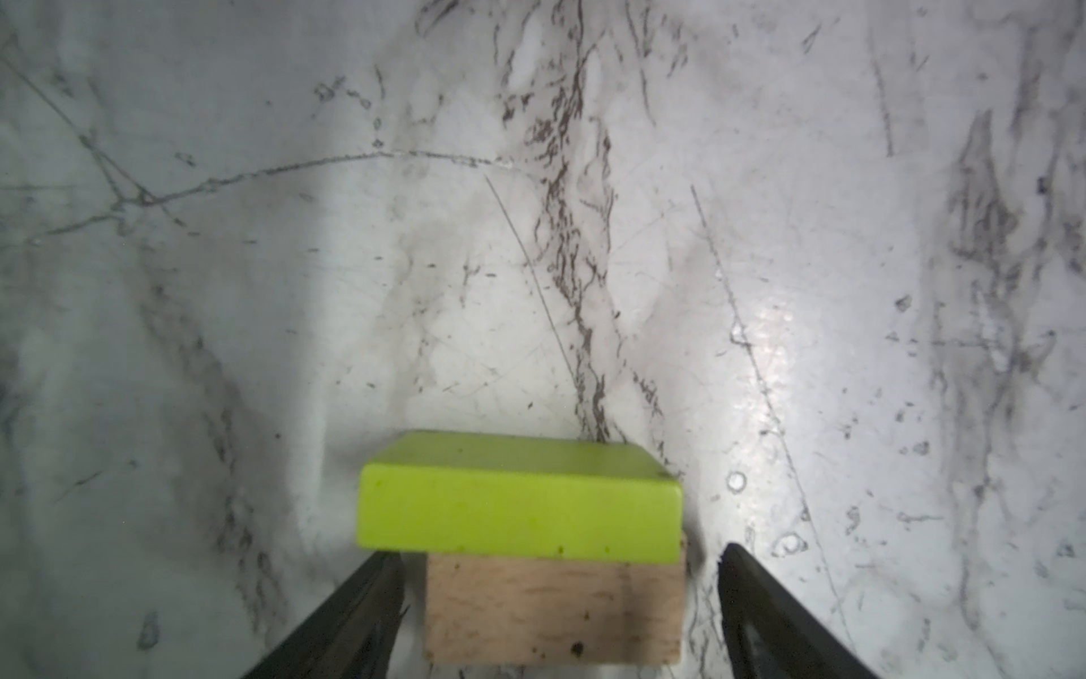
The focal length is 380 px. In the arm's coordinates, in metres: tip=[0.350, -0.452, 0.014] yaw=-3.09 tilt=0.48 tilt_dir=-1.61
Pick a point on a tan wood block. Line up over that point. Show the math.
Tan wood block: pixel (511, 611)
Spot straight below the gripper: (555, 567)
Offset right in the image ≈ -0.010 m
Offset up in the image ≈ -0.005 m
Image right, in the arm's axes = (cos(yaw), sin(yaw)) = (cos(-3.09), sin(-3.09)) = (-0.999, -0.052)
Image up, in the arm's axes = (-sin(yaw), cos(yaw)) = (0.052, -0.999)
Move = offset right * image right + offset up * image up = -0.010 * (-0.999, -0.052) + (-0.005) * (0.052, -0.999) = (0.010, 0.006) m
Target = tip + move = (0.350, -0.452) + (0.010, 0.006) = (0.360, -0.446) m
Distance to move = sqrt(0.010^2 + 0.006^2) = 0.012 m
Lined up already (within 0.02 m)? 0.012 < 0.02, so yes
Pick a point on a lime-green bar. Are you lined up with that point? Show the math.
Lime-green bar: pixel (469, 493)
Spot straight below the gripper: (555, 567)
Offset right in the image ≈ -0.017 m
Offset up in the image ≈ 0.025 m
Image right, in the arm's axes = (cos(yaw), sin(yaw)) = (cos(-3.09), sin(-3.09)) = (-0.999, -0.052)
Image up, in the arm's axes = (-sin(yaw), cos(yaw)) = (0.052, -0.999)
Move = offset right * image right + offset up * image up = -0.017 * (-0.999, -0.052) + 0.025 * (0.052, -0.999) = (0.018, -0.024) m
Target = tip + move = (0.350, -0.452) + (0.018, -0.024) = (0.368, -0.476) m
Distance to move = sqrt(0.018^2 + (-0.024)^2) = 0.030 m
Lined up (within 0.02 m)? 0.030 >= 0.02, so no
